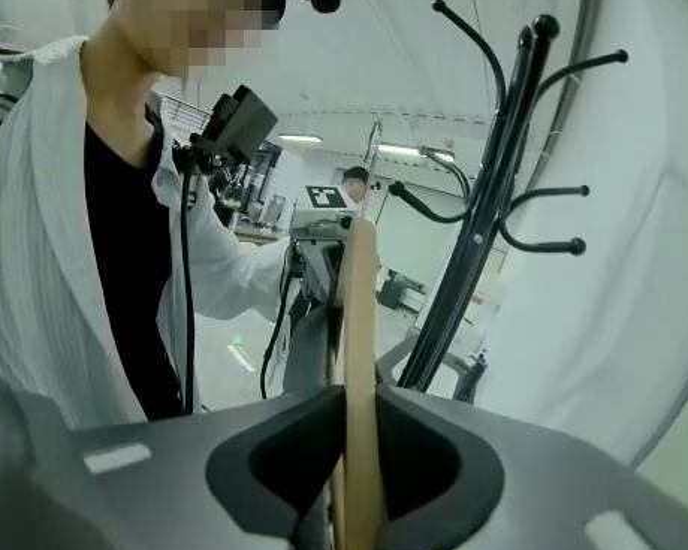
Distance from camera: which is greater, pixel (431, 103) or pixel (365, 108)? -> pixel (365, 108)
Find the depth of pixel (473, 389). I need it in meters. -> 0.92 m
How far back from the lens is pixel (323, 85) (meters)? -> 2.44 m
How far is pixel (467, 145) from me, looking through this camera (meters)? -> 2.54 m
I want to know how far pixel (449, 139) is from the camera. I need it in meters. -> 2.60 m
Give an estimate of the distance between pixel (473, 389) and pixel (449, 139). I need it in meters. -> 3.04 m
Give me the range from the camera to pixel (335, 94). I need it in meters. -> 2.59 m
